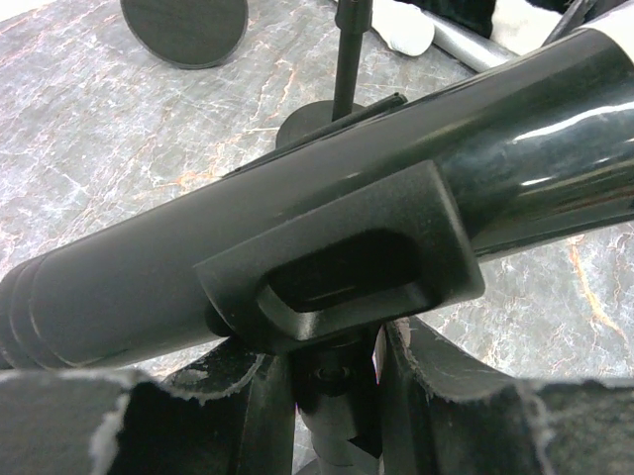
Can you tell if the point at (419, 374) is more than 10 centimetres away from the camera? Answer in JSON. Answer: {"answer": false}
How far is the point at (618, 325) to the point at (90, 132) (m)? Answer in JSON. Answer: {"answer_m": 0.477}
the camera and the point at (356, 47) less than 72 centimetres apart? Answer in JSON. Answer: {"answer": true}
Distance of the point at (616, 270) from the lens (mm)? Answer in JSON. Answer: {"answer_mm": 348}
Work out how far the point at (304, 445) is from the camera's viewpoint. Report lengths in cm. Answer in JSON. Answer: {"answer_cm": 26.6}
